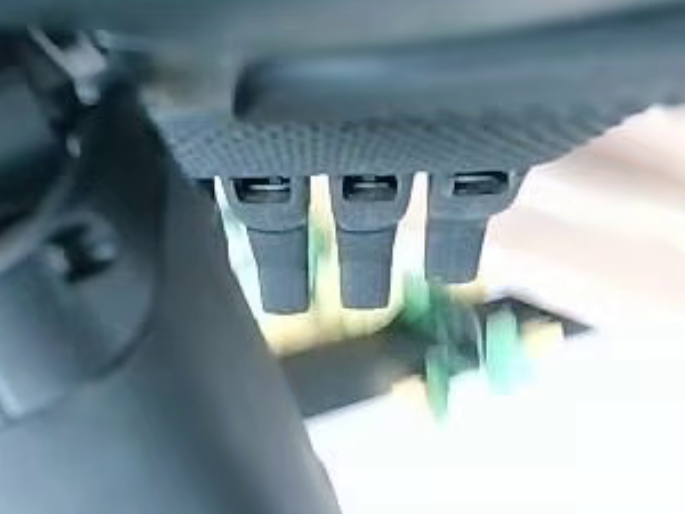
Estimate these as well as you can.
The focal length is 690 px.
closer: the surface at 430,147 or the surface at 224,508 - the surface at 224,508
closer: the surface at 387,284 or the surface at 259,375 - the surface at 259,375
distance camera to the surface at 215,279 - 65 millimeters
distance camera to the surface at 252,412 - 65 millimeters
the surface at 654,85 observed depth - 57 millimeters
